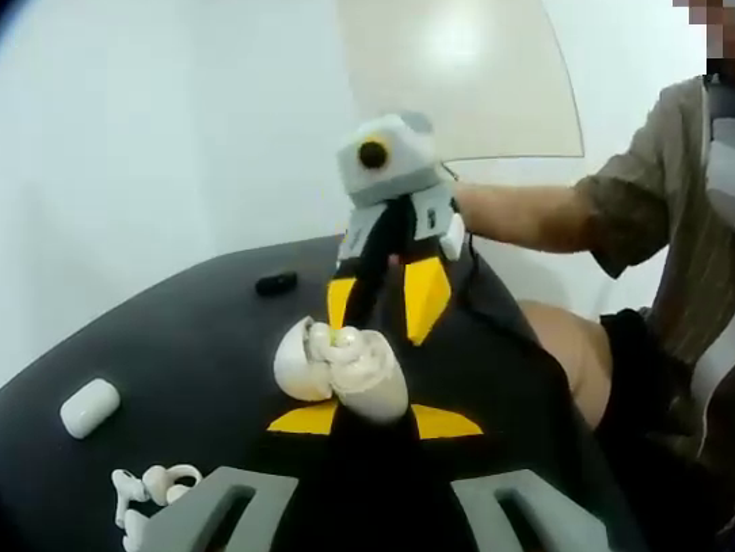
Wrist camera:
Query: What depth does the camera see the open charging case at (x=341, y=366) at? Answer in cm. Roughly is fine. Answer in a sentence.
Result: Looking through the camera, the open charging case at (x=341, y=366) is about 10 cm away.
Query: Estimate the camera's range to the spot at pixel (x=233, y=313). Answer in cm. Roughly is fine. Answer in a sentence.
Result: The distance from the camera to the spot at pixel (x=233, y=313) is 29 cm.
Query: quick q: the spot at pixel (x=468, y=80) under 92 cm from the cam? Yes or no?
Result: Yes
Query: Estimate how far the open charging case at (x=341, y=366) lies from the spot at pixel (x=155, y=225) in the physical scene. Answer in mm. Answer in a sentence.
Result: The vector from the spot at pixel (x=155, y=225) to the open charging case at (x=341, y=366) has a length of 746 mm.
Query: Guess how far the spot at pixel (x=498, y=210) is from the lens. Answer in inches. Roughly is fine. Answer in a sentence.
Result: Seen from the camera, the spot at pixel (x=498, y=210) lies at a depth of 11 in.
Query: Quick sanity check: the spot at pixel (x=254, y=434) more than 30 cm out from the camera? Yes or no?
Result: No
